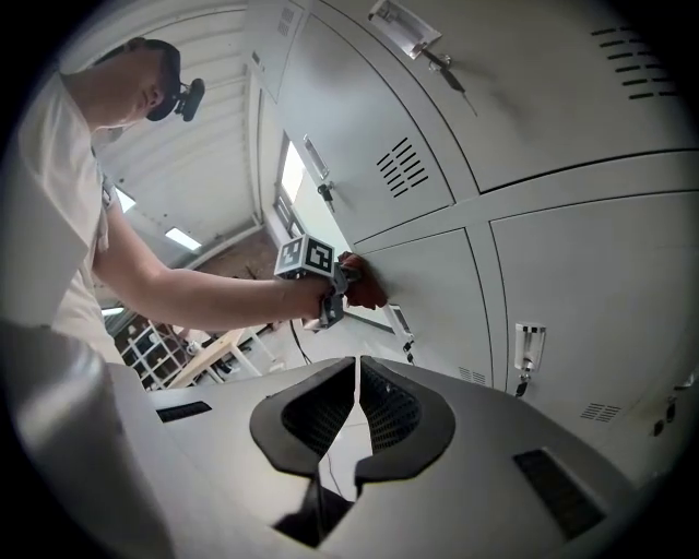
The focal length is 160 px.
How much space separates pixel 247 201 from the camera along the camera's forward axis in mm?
2946

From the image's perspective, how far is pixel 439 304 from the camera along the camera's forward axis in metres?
0.276

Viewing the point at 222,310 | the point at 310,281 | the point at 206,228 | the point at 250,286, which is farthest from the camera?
the point at 206,228

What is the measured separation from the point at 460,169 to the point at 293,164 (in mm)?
2395

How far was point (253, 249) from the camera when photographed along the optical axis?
11.887 ft

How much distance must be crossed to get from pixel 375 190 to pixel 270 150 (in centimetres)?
252.0

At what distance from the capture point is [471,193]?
0.474 ft

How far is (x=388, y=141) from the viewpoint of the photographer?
17.9 centimetres

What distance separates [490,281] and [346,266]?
26.4 cm

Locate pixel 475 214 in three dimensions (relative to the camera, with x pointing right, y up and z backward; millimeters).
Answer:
(136, 72, -153)

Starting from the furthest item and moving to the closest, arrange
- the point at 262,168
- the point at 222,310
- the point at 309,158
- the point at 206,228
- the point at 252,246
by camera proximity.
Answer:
the point at 252,246
the point at 206,228
the point at 262,168
the point at 309,158
the point at 222,310

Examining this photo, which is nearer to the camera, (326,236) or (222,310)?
(222,310)

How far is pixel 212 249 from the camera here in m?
3.173

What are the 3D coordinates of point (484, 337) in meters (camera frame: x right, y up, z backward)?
(0.219, -0.099, -0.226)

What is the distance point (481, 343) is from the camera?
0.237m

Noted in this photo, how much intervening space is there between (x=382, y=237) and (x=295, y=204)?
267.6 cm

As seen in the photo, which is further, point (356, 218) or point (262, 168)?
point (262, 168)

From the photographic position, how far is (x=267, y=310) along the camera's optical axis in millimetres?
228

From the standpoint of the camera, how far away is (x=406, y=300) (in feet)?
1.144

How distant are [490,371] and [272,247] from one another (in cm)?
432.2

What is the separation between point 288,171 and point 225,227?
2407mm

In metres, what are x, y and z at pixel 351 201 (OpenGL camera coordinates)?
(-0.004, 0.154, -0.310)
